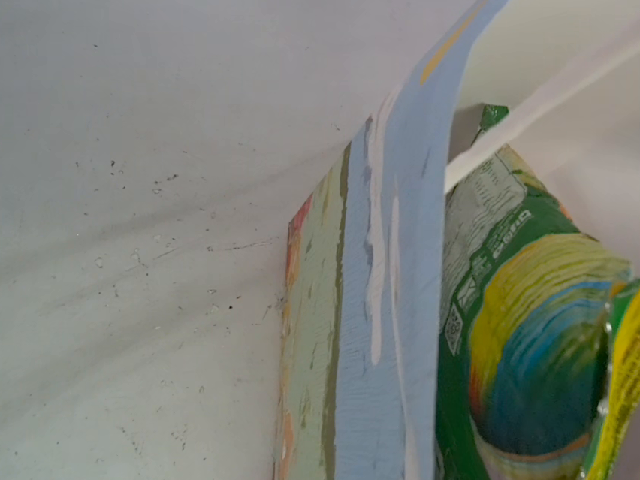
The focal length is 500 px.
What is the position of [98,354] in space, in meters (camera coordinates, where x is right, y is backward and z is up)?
(-0.120, -0.327, -0.061)

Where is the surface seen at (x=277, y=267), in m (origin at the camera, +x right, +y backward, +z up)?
(-0.025, -0.358, -0.018)

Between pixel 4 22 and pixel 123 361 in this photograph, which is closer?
pixel 123 361

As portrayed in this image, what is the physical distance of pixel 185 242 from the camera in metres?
0.355

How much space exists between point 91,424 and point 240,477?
8.5 centimetres

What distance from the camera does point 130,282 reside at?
13.44 inches

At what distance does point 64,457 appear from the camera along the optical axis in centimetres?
30.8

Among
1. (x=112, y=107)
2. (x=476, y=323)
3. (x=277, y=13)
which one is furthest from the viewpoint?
(x=277, y=13)

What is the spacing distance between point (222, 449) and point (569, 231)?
256 millimetres

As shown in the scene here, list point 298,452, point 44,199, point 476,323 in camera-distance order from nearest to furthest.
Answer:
point 476,323 < point 298,452 < point 44,199

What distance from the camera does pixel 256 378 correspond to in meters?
0.334

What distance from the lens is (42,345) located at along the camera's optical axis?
32.4 centimetres

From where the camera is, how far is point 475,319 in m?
0.132

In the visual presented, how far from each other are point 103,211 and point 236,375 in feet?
0.415

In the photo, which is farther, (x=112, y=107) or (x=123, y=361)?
(x=112, y=107)

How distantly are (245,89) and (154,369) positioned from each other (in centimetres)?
19.3

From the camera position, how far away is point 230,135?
1.257ft

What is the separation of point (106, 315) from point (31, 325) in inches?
1.41

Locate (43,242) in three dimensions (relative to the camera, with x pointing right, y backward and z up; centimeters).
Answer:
(-15.5, -34.2, -0.1)

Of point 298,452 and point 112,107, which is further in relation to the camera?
point 112,107

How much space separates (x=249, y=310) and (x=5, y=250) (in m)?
0.136

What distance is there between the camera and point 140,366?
32.7cm

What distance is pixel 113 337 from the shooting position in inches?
13.02
